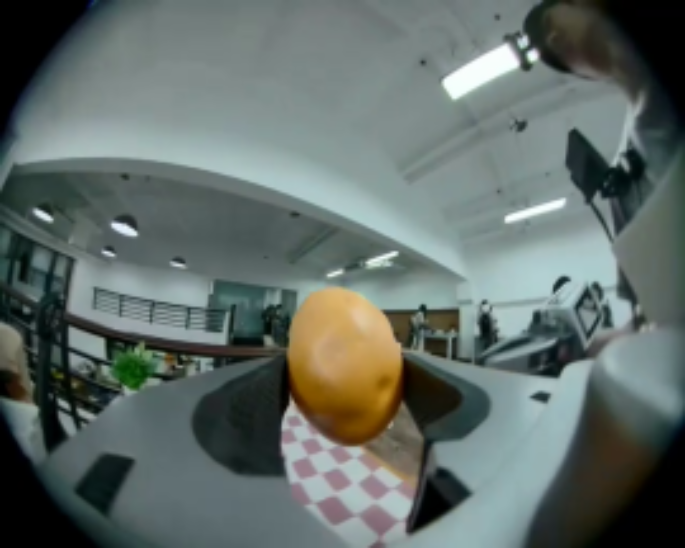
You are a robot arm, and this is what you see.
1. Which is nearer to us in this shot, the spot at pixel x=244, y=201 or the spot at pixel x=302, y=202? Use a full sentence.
In this photo, of the spot at pixel x=244, y=201 and the spot at pixel x=302, y=202, the one closer to the camera is the spot at pixel x=302, y=202.
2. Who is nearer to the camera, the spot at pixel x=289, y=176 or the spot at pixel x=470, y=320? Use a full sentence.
Measured from the camera, the closer of the spot at pixel x=289, y=176 and the spot at pixel x=470, y=320 is the spot at pixel x=289, y=176.
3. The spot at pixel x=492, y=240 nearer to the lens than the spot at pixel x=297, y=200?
no
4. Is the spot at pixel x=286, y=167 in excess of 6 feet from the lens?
no
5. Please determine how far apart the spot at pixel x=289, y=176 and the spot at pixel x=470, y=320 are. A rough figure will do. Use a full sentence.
The straight-line distance between the spot at pixel x=289, y=176 and the spot at pixel x=470, y=320 is 16 feet.
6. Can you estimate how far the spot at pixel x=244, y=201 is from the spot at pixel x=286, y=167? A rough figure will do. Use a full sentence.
The direct distance between the spot at pixel x=286, y=167 and the spot at pixel x=244, y=201 works out to 9 feet.
